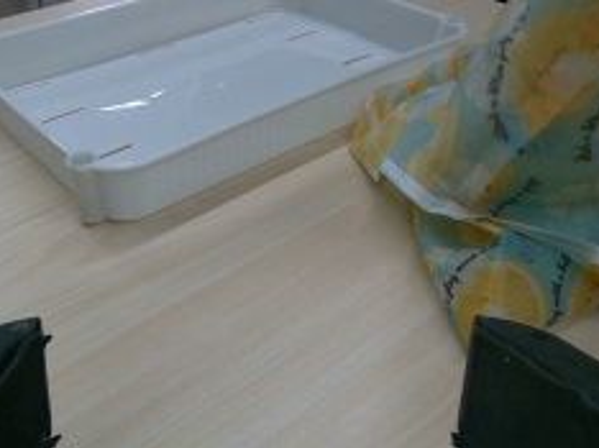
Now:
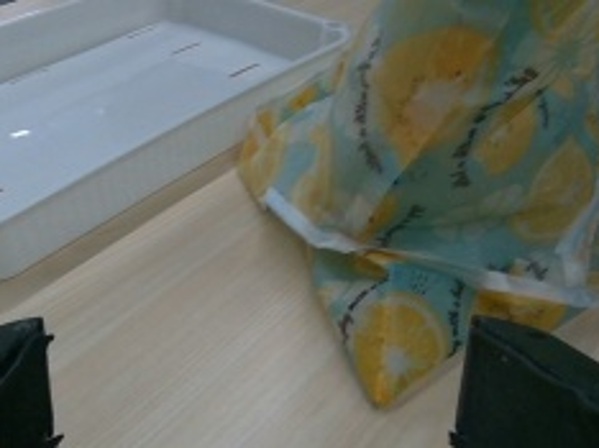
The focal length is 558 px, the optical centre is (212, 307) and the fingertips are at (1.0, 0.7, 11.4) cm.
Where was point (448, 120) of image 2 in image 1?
[583, 91]
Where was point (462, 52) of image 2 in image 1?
out of view
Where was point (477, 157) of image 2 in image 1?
out of view
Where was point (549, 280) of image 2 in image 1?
out of view
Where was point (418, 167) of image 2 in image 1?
[543, 138]
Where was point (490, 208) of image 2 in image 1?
out of view
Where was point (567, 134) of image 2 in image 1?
out of view
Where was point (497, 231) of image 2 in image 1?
out of view
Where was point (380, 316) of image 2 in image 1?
[487, 277]
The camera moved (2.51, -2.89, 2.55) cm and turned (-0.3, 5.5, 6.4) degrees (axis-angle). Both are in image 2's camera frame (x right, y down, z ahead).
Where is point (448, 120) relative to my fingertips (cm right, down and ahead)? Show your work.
Match in image 1: (583, 91)
Lens distortion: small
With the camera's turn undone = (583, 91) rotated by (0.3, -5.5, -6.4) degrees = (486, 64)
Shift in y = 64 - 120 = -56 px
Pixels from centre = 64 - 307 = -243 px
Depth = (focal length · move down - pixels from centre · move ahead) / shift = (558 · (-2.89) - (-243) · 2.55) / (-56) = (-1612.62 - (-619.65)) / (-56) = -992.97 / (-56) = 17.7 cm
Right of the camera = (x - centre x) · depth / focal length = (448 - 212) · 17.7 / 558 = 7.5 cm
Down from the camera = (y - centre y) · depth / focal length = (120 - 307) · 17.7 / 558 = -5.9 cm
From the fingertips = (right, down, depth) - fingertips = (7.5, -5.9, 17.7) - (1.0, 0.7, 11.4) = (6.5, -6.6, 6.3) cm
Would closing now pinch that exact spot? no
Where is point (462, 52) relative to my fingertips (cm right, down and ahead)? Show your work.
Match in image 1: out of view, so can't triangulate
Depth ≈ 16.0 cm
Right of the camera = (x - centre x) · depth / focal length = (462 - 212) · 16.0 / 558 = 7.2 cm
Down from the camera = (y - centre y) · depth / focal length = (52 - 307) · 16.0 / 558 = -7.3 cm
From the fingertips = (right, down, depth) - fingertips = (7.2, -7.3, 16.0) - (1.0, 0.7, 11.4) = (6.2, -8.0, 4.6) cm
Would closing now pinch that exact spot? no
